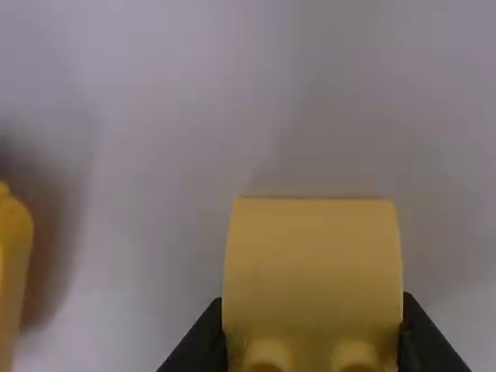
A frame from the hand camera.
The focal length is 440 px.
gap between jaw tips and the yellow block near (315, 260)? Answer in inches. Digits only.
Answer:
1
